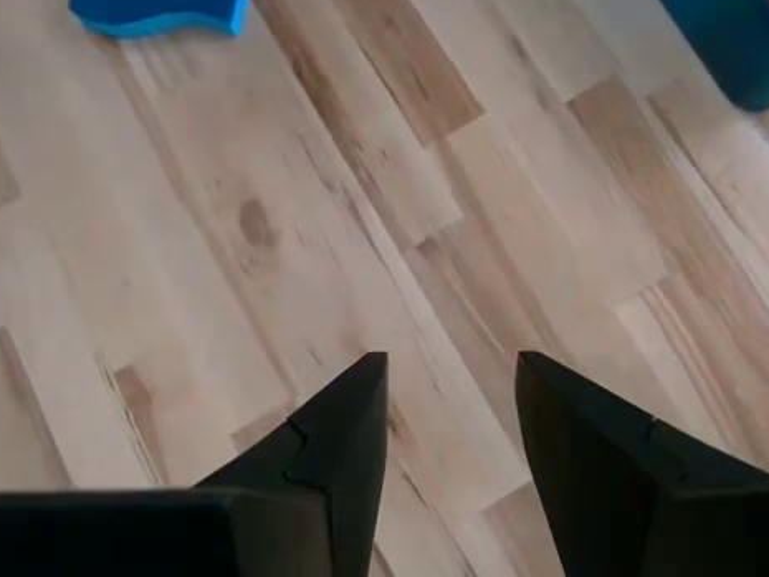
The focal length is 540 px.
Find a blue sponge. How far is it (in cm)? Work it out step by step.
Location: (128, 9)
Edge pixels: (71, 9), (243, 9)
Size in pixels = 243 - 71 = 172 px
Physical size: about 10.9 cm
Distance from the camera = focal length * physical size / size in pixels = 540 * 10.9 / 172 = 34.2 cm
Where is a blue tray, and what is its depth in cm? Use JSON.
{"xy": [759, 61], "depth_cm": 28.1}
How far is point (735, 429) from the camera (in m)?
0.286
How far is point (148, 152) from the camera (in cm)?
32.8
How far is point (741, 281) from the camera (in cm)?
30.0
